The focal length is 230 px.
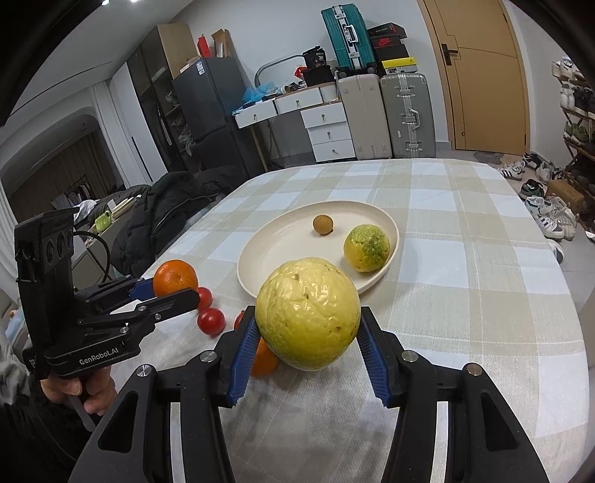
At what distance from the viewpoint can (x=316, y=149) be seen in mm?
1865

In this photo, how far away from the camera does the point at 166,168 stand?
103.73 inches

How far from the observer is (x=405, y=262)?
0.823 feet

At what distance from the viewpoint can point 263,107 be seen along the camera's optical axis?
1.70 meters

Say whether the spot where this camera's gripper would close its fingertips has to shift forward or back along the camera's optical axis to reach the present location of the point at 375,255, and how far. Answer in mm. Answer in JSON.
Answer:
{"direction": "forward", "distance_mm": 95}

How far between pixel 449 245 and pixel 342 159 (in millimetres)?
1828

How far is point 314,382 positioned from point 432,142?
1876 millimetres

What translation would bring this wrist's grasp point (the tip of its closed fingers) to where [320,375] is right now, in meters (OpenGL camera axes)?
(0.010, -0.065, -0.047)

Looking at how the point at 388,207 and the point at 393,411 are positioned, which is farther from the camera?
the point at 388,207

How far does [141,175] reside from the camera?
277.8 cm

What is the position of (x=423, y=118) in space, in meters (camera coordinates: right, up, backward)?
(0.865, 1.029, -1.311)

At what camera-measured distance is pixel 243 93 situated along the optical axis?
1921 mm

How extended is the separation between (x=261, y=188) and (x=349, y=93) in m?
1.38

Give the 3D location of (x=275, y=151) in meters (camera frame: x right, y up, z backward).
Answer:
(-0.366, 1.169, -2.340)

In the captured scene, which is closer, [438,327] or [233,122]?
[438,327]

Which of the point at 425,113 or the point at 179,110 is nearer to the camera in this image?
the point at 425,113

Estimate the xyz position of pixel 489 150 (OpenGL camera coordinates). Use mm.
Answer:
(1846, 1075, -1568)

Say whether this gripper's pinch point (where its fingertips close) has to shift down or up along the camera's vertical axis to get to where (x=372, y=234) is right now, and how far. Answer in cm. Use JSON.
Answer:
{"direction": "up", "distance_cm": 5.9}

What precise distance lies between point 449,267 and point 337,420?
19.8cm

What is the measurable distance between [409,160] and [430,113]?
1.29m

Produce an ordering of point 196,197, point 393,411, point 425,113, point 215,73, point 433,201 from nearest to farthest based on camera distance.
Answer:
1. point 393,411
2. point 433,201
3. point 196,197
4. point 425,113
5. point 215,73

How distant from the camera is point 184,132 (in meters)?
2.18

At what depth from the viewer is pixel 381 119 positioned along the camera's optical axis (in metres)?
1.45

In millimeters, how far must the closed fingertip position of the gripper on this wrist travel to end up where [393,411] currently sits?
103

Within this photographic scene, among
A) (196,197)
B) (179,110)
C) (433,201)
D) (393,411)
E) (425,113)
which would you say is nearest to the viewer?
(393,411)

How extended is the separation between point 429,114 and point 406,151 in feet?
1.26

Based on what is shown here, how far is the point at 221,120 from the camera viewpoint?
73.61 inches
